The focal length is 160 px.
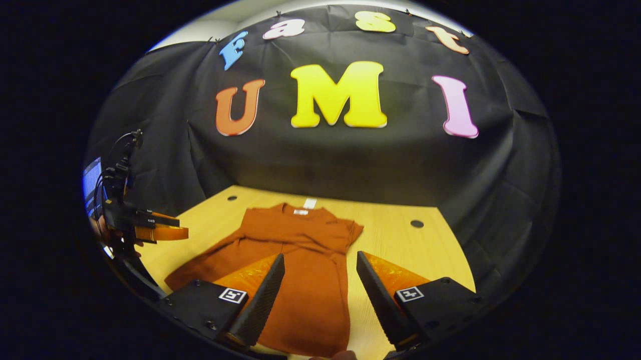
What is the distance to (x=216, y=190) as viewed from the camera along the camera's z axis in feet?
2.930

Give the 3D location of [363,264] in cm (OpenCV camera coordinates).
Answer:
(3.6, 7.8, 11.7)

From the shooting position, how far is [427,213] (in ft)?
1.865

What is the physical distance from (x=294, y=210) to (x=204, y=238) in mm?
381

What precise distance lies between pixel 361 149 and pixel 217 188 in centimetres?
90.9

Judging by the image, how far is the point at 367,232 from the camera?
0.496 metres

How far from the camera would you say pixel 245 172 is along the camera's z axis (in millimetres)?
777

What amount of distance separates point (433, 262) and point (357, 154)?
1.602ft

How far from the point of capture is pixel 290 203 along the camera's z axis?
27.69 inches

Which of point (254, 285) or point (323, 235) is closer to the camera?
point (254, 285)

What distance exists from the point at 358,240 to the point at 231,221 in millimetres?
476

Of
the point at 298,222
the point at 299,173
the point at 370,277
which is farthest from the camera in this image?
the point at 299,173

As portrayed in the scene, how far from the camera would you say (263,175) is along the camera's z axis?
754 mm

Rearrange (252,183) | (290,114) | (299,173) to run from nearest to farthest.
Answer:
1. (290,114)
2. (299,173)
3. (252,183)

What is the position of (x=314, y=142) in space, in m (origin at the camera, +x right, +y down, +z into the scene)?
(-0.026, -0.184, 0.594)

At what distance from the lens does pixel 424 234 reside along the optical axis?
1.465 feet

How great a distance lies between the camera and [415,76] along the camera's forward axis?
0.390m

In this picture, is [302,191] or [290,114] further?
[302,191]

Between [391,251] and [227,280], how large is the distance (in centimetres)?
43.9

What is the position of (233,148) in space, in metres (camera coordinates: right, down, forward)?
(-0.442, -0.207, 0.701)

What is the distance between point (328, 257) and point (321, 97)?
60.7 centimetres

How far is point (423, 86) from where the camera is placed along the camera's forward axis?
1.291 feet

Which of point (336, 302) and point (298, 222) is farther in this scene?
point (298, 222)
